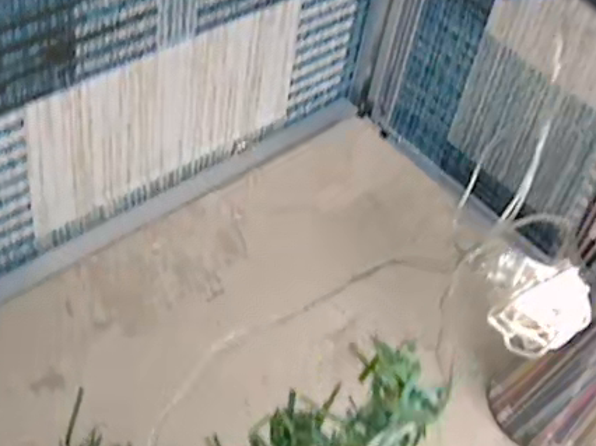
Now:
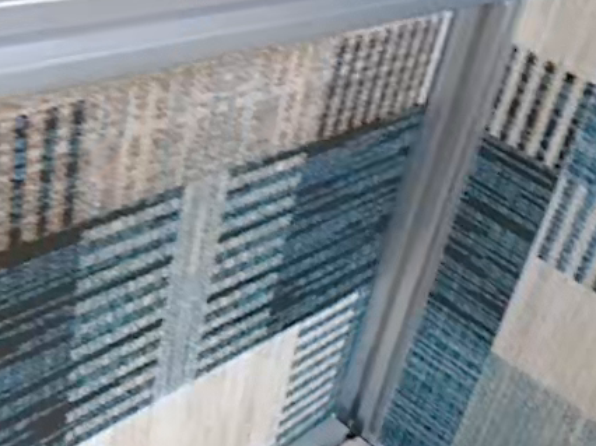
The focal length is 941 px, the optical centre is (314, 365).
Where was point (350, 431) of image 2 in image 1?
[360, 111]
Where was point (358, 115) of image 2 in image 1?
out of view
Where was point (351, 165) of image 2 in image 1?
out of view
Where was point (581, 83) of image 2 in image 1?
out of view
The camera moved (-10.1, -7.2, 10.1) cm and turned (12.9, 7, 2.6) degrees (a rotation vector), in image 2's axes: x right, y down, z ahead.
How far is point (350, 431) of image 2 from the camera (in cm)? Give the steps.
Match in image 1: (360, 111)
Lens distortion: small, but non-square pixels can throw off triangulation
Depth by eye: about 80.9 cm
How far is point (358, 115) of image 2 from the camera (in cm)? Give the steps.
Match in image 1: out of view, so can't triangulate
Depth by eye: about 60.3 cm
